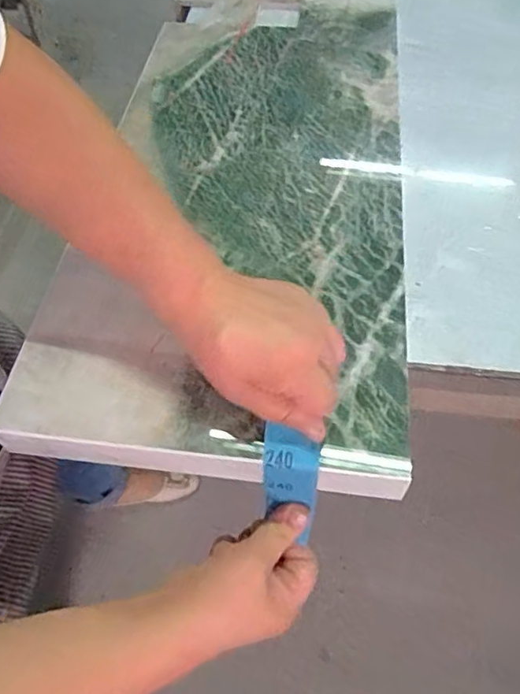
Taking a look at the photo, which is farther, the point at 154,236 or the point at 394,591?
the point at 394,591

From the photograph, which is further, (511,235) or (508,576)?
(508,576)

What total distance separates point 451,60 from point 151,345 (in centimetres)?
49.2

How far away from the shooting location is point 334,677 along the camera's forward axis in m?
1.088

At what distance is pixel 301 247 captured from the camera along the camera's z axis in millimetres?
471

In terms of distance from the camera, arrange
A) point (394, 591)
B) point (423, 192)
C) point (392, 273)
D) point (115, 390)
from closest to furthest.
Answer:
point (115, 390)
point (392, 273)
point (423, 192)
point (394, 591)

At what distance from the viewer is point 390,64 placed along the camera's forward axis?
23.56 inches

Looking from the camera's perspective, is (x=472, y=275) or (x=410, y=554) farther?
(x=410, y=554)

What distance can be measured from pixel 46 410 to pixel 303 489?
187mm

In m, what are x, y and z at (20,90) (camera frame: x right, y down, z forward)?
(-0.147, -0.158, 0.327)

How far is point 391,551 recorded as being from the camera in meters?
1.180

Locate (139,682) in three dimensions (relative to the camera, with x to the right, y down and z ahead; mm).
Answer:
(-70, 192, 353)

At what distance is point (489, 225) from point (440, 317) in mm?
116

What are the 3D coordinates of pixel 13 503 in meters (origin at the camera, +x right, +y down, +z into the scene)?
(-0.252, 0.157, 0.594)

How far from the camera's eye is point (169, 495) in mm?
1216

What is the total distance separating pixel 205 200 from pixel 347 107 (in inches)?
7.64

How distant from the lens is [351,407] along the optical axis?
0.397 meters

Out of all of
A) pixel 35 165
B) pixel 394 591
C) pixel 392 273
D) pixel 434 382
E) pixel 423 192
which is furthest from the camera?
pixel 394 591

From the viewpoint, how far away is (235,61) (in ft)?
2.007

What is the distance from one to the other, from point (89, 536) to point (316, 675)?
1.647 ft

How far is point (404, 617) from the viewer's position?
113.1 centimetres

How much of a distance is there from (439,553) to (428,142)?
887mm

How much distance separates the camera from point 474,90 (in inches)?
23.44
